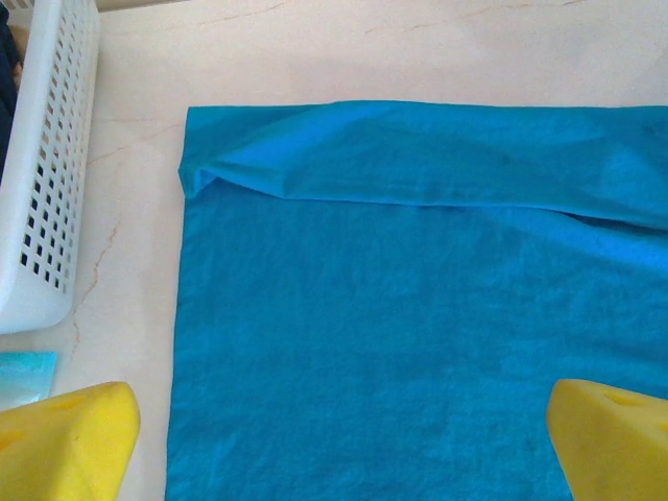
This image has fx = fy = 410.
From the camera's view, the hand is located, with respect to the cloth @ (402, 266), on the left.
The side of the image the white basket @ (45, 166) must move toward to reach the cloth @ (402, 266) is the right.
In image terms, the vertical direction the cloth @ (402, 266) must move to reach the white basket @ (45, 166) is up.
